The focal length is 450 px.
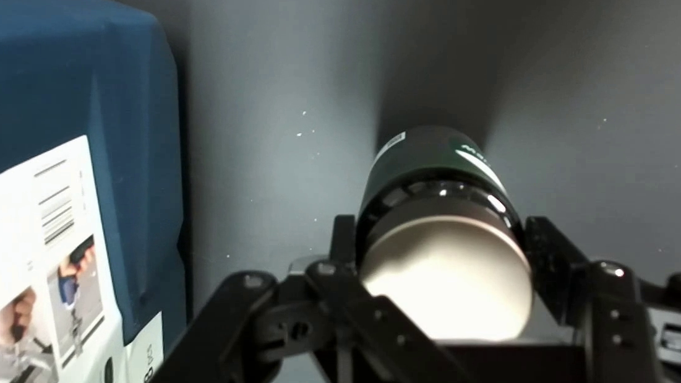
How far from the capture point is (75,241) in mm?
172

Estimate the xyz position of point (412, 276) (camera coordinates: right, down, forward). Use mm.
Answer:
(24, 28, 150)

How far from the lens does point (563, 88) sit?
0.255 m

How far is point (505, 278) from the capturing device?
14.7 centimetres

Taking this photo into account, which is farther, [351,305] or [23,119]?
[23,119]

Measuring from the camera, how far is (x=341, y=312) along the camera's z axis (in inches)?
3.91

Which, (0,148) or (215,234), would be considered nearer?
(0,148)

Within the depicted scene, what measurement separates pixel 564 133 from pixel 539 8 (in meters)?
0.074

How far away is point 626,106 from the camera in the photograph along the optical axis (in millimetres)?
257

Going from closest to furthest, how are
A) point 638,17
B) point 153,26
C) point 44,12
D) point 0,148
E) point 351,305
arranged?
1. point 351,305
2. point 0,148
3. point 44,12
4. point 153,26
5. point 638,17

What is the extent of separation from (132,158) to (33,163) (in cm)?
5.9

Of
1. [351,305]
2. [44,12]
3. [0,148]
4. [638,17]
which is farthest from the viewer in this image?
[638,17]

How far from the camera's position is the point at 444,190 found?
161mm

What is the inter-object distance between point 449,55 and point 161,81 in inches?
5.99

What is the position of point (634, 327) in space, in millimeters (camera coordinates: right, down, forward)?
(60, 28, 90)

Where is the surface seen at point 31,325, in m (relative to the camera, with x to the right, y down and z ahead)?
(-0.101, 0.044, 0.153)

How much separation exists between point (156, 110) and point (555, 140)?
222 mm

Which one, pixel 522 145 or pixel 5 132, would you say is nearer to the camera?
pixel 5 132

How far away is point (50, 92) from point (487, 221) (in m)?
0.145

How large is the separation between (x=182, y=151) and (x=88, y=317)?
0.119 m

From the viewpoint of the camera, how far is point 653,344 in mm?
85

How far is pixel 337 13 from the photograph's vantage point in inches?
9.74

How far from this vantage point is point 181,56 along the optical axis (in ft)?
0.850
